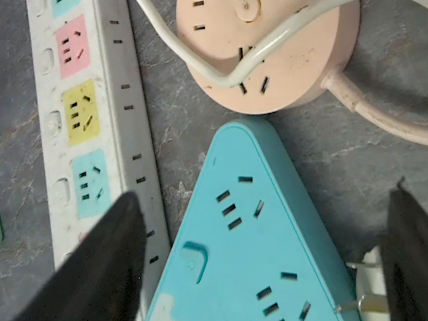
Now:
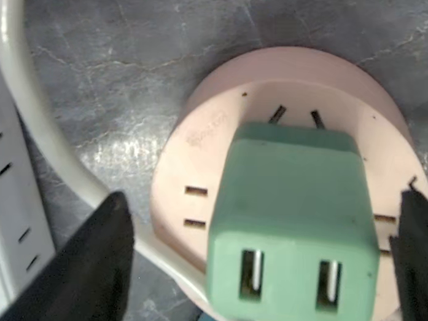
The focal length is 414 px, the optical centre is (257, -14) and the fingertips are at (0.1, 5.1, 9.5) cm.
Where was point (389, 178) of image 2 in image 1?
out of view
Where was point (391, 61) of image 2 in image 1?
out of view
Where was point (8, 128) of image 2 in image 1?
[122, 19]
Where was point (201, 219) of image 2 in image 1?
[202, 21]
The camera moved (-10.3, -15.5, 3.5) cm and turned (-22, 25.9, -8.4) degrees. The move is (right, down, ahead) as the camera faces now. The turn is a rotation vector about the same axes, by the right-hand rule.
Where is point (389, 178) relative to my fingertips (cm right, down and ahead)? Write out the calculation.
Same point in image 1: out of view, so can't triangulate
Depth by eye ~ 13.9 cm
Right of the camera ~ 4.4 cm
Down from the camera ~ 6.0 cm
Offset = (right, down, depth) - fingertips = (4.4, 6.0, 13.9) - (0.1, 5.1, 9.5) = (4.3, 0.9, 4.4) cm
Would closing now pinch that exact spot? no
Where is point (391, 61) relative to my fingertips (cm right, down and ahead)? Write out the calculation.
Same point in image 1: out of view, so can't triangulate
Depth by eye ~ 16.2 cm
Right of the camera ~ 5.2 cm
Down from the camera ~ 2.7 cm
Offset = (right, down, depth) - fingertips = (5.2, 2.7, 16.2) - (0.1, 5.1, 9.5) = (5.1, -2.4, 6.7) cm
Would closing now pinch that exact spot? no
